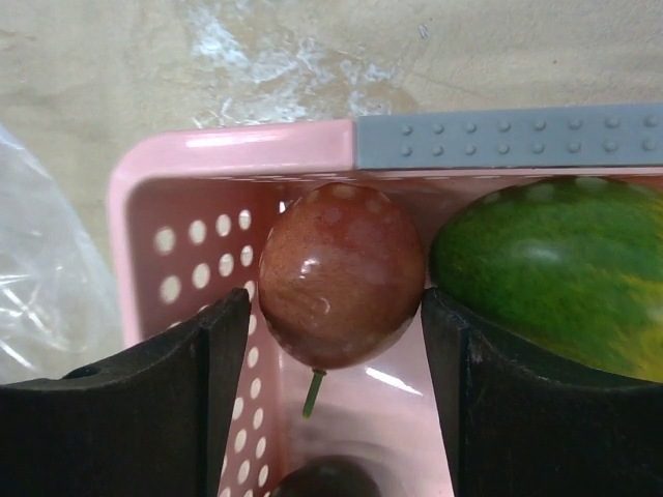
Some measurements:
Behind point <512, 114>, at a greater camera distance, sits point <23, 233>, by 0.14 m.
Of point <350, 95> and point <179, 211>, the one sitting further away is point <350, 95>.
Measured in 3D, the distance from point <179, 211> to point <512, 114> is 0.09 m.
